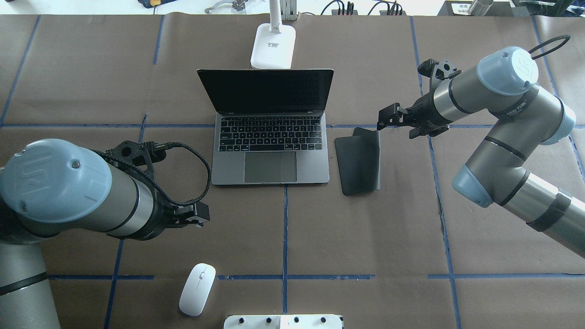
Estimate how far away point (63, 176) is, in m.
0.284
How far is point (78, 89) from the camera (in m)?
0.933
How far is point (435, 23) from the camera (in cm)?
103.0
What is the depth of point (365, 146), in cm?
86.4
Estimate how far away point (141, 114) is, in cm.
90.1
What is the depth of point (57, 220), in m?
0.300
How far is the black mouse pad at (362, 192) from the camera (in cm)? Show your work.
Edges: (345, 195), (380, 189)
Actual size ≈ 9.1 cm
Size in the image = √((380 − 345)² + (195 − 189)²) = 36 px
Focal length ≈ 320 px
Distance = focal length × actual size ÷ size in the image = 320 × 9.1 ÷ 36 = 80.9 cm
